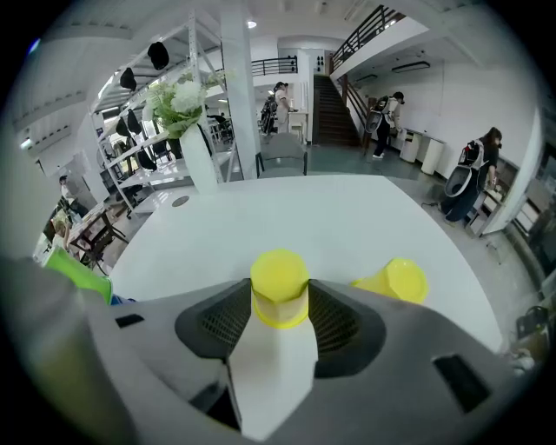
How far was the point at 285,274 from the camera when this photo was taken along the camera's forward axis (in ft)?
0.365

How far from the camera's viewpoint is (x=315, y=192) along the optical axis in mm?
335

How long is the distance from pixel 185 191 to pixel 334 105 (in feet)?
14.032

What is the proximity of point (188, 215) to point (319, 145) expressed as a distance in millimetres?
3351

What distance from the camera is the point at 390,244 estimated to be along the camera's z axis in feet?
0.637

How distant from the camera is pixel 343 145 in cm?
290.0

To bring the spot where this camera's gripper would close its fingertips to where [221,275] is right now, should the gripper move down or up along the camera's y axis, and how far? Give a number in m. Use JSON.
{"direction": "down", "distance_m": 0.032}

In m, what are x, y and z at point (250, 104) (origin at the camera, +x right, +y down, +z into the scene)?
(-0.308, -1.150, 1.065)

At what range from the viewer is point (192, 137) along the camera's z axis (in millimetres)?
260

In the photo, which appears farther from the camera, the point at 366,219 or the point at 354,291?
the point at 366,219

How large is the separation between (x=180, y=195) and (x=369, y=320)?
1.732ft

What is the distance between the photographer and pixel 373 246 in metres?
0.197

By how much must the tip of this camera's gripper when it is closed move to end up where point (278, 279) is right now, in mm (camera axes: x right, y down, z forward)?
(5, 1, 3)

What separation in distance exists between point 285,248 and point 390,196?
33.7 centimetres

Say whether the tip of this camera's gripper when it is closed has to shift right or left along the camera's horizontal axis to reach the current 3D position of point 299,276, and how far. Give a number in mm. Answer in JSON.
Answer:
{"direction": "right", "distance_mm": 23}

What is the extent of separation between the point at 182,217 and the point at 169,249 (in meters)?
0.101

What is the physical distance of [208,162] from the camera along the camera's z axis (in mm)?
325

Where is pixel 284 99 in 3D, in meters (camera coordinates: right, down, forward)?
(0.075, -2.604, 2.293)

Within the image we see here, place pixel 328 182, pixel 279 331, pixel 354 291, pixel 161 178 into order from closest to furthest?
pixel 354 291
pixel 279 331
pixel 328 182
pixel 161 178

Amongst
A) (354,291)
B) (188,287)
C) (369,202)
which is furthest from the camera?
(369,202)

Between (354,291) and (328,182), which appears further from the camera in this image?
(328,182)

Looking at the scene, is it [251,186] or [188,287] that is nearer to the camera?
[188,287]

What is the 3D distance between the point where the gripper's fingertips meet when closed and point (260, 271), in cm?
1.5

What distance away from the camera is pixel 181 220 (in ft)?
0.924

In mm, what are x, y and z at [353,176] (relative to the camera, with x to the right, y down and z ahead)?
(248, -146, 409)

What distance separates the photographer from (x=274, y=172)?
1318 mm
